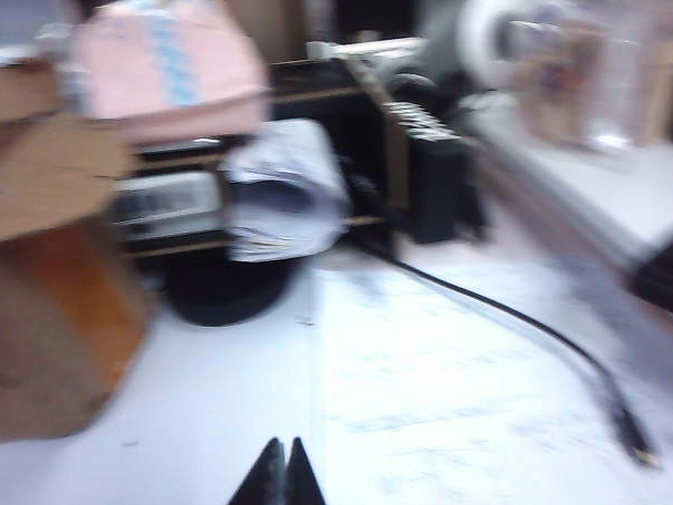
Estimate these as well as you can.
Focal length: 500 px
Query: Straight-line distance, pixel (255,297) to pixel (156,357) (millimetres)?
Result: Approximately 74 millimetres.
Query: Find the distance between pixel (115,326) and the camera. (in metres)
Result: Approximately 0.301 metres.
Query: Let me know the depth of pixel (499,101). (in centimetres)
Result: Approximately 52.3 centimetres.
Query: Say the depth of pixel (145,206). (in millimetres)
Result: Approximately 353 millimetres.
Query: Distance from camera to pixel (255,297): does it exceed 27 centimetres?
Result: Yes.
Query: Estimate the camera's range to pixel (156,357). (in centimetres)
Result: Approximately 33.1 centimetres.
